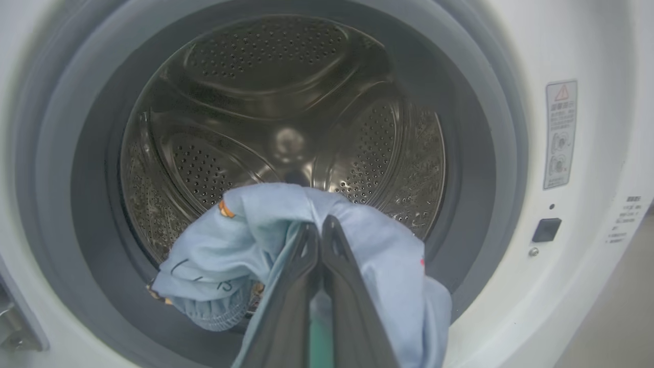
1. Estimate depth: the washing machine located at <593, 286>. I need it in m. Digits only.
0.206
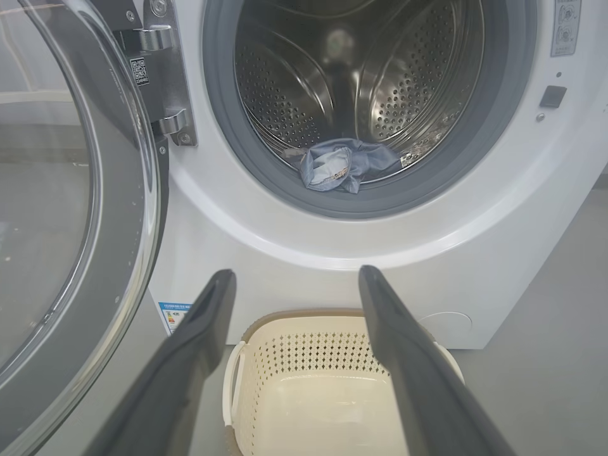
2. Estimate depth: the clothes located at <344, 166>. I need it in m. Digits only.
0.427
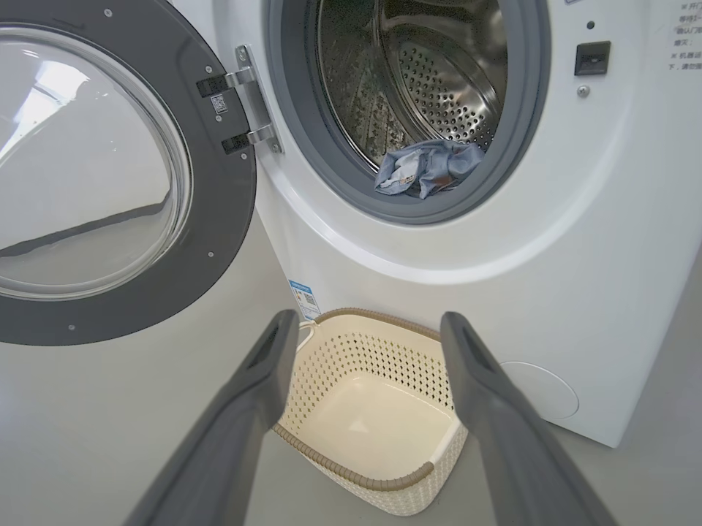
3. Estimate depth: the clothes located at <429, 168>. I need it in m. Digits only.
0.458
